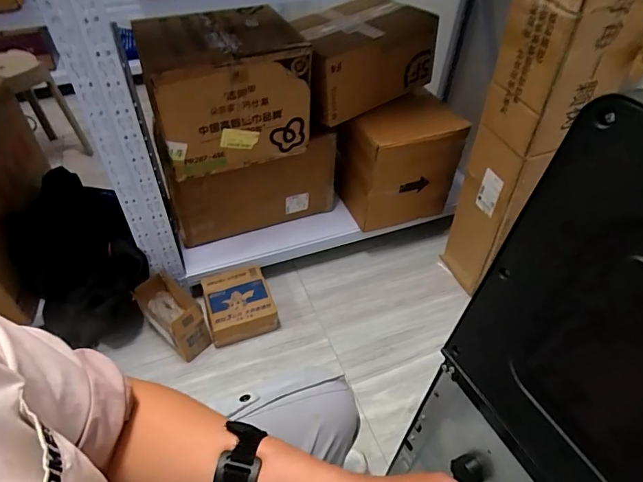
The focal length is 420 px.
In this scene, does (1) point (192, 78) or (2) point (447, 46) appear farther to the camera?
(2) point (447, 46)

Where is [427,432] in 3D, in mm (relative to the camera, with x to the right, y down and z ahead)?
(164, 298, 660)

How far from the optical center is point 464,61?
1.654 meters

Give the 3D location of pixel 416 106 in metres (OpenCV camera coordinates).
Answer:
(0.323, -0.460, 1.450)

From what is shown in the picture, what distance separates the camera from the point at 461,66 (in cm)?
169.1

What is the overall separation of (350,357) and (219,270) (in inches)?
19.84

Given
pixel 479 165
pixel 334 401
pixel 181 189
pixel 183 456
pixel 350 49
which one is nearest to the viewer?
pixel 183 456

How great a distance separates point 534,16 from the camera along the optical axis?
0.892 metres

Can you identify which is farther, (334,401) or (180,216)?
(180,216)

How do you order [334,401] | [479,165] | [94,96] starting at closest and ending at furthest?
1. [334,401]
2. [94,96]
3. [479,165]

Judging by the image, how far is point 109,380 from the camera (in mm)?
338

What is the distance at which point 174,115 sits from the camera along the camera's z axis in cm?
103.4

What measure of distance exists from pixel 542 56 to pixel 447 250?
779mm

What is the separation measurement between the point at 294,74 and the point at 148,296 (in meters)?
0.765

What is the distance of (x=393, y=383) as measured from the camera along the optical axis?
4.002 feet

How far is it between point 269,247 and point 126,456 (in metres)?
1.077

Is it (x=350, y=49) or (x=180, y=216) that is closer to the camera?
(x=350, y=49)

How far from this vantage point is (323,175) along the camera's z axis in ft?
4.495

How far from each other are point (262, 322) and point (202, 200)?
471 millimetres

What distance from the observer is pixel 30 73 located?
1.897 meters

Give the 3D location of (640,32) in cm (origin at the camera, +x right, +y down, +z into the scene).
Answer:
(66.4, -43.5, 90.8)

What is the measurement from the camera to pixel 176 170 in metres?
1.080

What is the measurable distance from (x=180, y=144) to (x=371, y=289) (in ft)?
2.593
